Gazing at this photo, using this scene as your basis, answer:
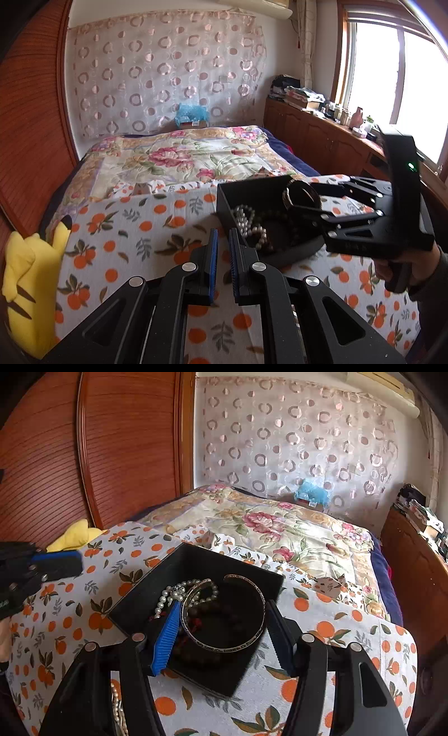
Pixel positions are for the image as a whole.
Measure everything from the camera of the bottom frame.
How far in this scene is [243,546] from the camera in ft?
2.527

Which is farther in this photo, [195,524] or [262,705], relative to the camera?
[195,524]

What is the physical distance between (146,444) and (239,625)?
1096 millimetres

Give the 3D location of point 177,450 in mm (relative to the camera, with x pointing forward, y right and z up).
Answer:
(1019, -327, 790)

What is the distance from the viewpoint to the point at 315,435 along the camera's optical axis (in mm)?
1206

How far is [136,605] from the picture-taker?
15.8cm

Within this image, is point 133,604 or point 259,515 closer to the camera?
point 133,604

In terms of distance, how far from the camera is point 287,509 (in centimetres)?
111.7

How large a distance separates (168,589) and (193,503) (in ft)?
3.152

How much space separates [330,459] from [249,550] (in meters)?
1.534

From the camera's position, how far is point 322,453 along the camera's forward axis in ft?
4.279

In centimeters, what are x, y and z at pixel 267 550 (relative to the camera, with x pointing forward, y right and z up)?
(75.1, 19.5, 4.5)

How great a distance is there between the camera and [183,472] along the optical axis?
1.179 metres

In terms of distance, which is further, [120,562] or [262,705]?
[120,562]

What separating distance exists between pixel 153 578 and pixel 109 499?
845mm

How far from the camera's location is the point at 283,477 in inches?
65.30

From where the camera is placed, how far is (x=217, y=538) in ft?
2.213
